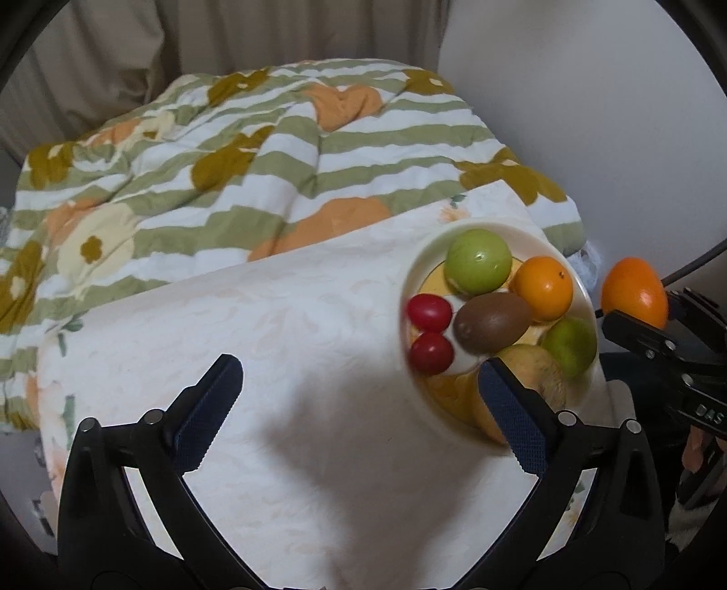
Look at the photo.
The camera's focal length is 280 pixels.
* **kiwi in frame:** true
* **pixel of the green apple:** x=477, y=260
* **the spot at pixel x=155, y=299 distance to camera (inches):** 8.6
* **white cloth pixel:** x=272, y=341
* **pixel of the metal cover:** not in view
